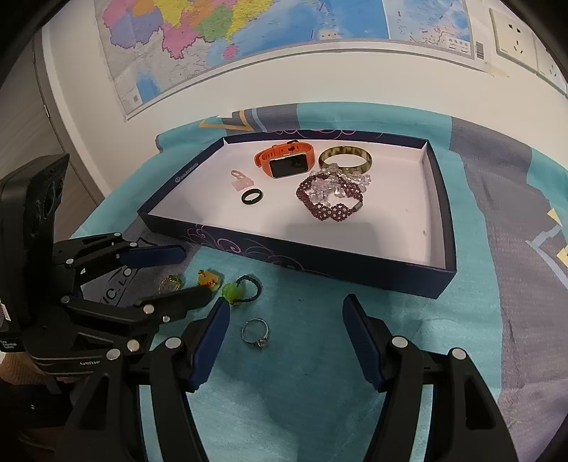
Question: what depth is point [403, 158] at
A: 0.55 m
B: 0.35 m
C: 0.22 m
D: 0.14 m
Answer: C: 0.22 m

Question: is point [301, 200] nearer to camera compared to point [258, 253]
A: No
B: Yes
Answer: A: No

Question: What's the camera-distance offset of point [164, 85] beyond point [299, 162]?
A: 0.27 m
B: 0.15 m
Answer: B: 0.15 m

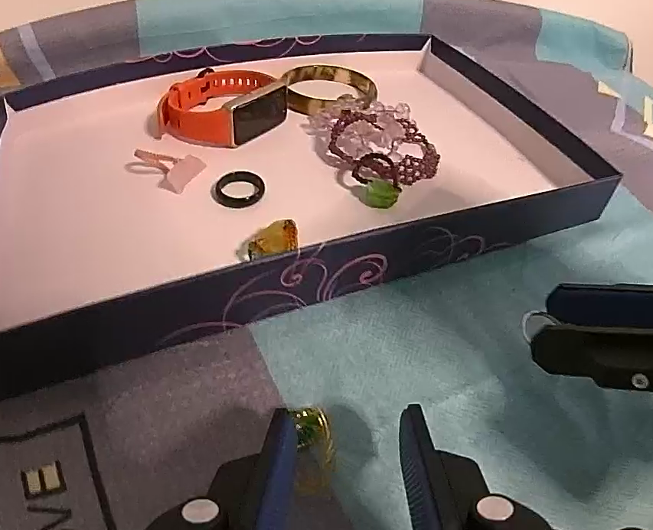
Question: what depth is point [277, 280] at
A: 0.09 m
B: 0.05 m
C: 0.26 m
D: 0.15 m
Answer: D: 0.15 m

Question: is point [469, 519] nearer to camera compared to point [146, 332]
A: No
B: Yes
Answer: B: Yes

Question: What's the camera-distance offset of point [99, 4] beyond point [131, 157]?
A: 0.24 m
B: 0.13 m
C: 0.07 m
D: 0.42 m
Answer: C: 0.07 m

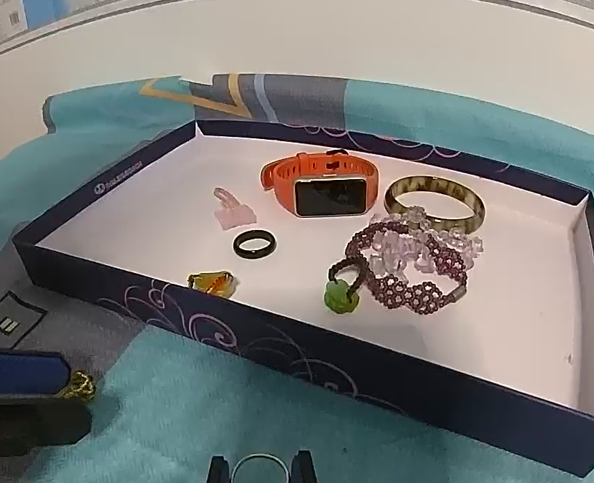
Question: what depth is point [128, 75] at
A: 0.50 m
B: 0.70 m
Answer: A: 0.50 m

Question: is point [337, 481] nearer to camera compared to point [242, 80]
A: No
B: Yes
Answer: B: Yes

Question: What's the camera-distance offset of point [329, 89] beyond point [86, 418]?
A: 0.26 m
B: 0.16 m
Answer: A: 0.26 m

